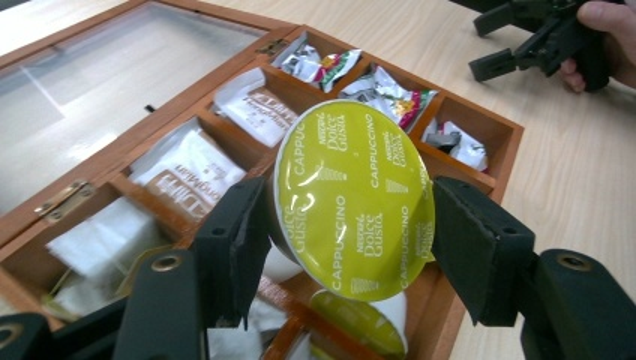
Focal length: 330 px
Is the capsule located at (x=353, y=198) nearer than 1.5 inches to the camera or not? No
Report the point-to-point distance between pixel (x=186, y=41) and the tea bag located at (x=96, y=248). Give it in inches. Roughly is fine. ~9 inches
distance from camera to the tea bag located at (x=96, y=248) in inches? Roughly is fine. Maybe 6 inches.
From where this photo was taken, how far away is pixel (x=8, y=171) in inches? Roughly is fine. The depth is 9 inches.
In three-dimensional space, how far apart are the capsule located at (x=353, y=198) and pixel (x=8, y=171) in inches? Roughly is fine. Close to 10 inches.
